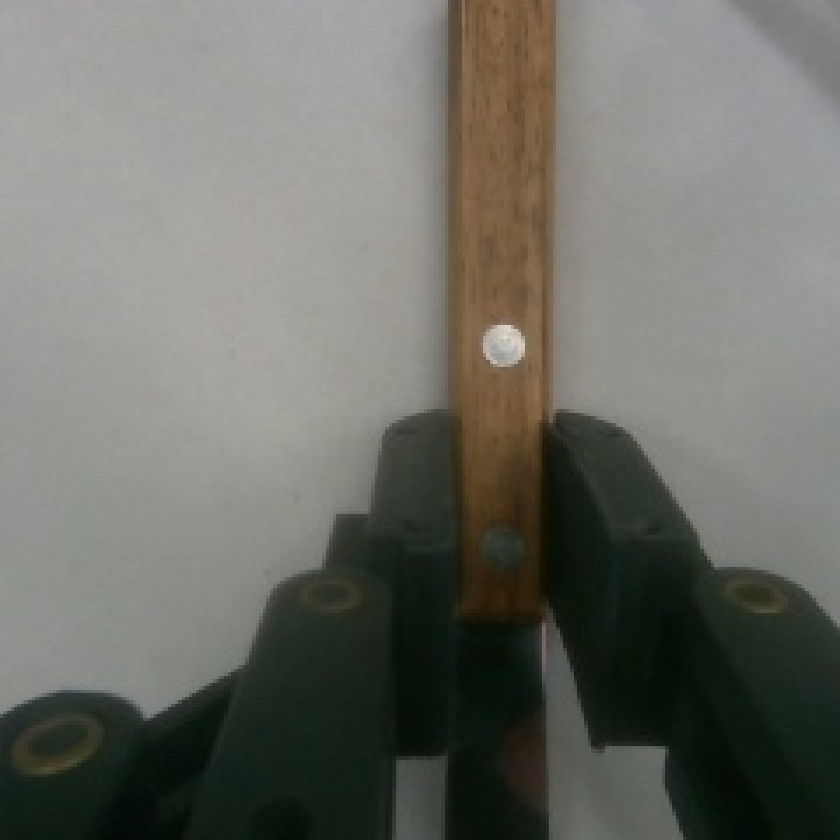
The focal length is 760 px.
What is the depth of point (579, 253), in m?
0.12
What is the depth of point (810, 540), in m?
0.11
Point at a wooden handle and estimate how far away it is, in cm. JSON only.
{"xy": [498, 89], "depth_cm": 9.4}
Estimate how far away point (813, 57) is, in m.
0.12
